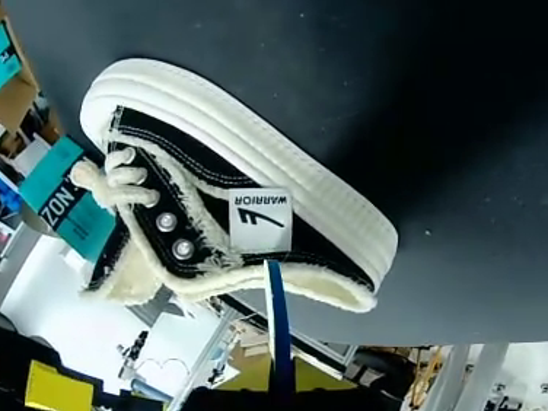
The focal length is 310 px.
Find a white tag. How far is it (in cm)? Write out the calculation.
Location: (260, 212)
Endpoints: (260, 188), (260, 252)
Span in the image = 252 − 188 = 64 px
Physical span ≈ 3.2 cm
Distance from the camera = focal length × physical span / span in the image = 310 × 3.2 / 64 = 15.5 cm
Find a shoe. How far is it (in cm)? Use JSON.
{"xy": [210, 196], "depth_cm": 15.7}
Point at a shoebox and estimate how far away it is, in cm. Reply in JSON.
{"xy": [64, 204], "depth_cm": 42.4}
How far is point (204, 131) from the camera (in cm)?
15.4
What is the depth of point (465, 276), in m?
0.181
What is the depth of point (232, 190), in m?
0.152
